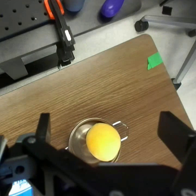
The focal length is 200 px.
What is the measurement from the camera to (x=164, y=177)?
0.094 meters

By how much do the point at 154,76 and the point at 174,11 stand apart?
97.0 centimetres

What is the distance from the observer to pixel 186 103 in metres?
1.191

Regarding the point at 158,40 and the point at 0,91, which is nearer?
the point at 0,91

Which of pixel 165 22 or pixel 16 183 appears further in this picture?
pixel 165 22

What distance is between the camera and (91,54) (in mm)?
1091

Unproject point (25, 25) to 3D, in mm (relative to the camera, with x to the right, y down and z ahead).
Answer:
(-133, -133, 356)

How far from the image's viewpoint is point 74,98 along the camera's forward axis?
39.9 cm

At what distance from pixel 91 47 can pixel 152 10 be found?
424mm

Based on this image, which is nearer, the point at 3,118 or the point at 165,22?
the point at 3,118

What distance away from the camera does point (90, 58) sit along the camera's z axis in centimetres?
41.0

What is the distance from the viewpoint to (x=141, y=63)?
0.434 meters

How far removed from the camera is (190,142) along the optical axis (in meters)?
0.133

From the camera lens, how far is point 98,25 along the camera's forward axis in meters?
0.400

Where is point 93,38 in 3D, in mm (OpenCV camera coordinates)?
(-24, -325, 1104)

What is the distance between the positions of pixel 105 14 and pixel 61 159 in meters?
0.347

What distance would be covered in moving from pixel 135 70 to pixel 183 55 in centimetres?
90.0
